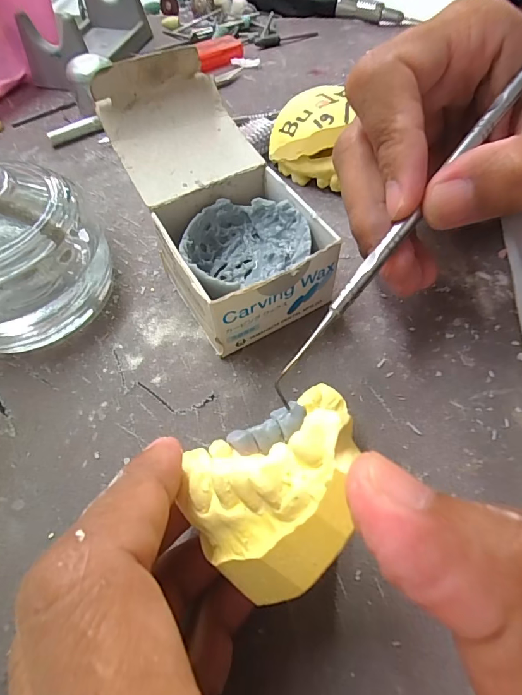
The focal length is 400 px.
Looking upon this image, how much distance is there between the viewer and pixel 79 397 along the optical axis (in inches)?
5.94

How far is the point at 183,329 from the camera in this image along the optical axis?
0.545 ft

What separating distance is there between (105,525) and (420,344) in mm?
134

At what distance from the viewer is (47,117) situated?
0.846 ft

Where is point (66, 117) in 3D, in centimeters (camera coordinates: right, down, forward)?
(-12.9, -15.2, 25.7)

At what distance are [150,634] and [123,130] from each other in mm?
170

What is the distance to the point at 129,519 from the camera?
66 mm

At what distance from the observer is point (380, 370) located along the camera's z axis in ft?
0.506

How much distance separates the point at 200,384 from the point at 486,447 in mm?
102

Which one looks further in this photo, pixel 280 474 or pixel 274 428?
pixel 274 428

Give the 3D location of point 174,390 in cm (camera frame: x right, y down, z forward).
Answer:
(-3.3, 1.6, 15.1)

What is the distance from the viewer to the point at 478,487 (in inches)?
5.16

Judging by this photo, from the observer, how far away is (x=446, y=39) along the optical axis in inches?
4.71

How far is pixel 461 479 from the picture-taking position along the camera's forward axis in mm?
133

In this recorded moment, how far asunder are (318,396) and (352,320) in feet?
0.167

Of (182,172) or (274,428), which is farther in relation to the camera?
(182,172)

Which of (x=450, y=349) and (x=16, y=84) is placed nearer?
(x=450, y=349)

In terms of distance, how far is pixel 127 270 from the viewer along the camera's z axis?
184 mm

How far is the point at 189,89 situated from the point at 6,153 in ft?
0.471

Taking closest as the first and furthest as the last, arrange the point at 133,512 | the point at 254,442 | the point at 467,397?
1. the point at 133,512
2. the point at 254,442
3. the point at 467,397

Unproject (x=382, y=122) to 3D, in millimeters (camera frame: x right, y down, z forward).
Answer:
(36, -67, 119)

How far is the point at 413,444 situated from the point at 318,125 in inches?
5.88

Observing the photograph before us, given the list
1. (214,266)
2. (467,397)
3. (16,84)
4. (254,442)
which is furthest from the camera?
(16,84)
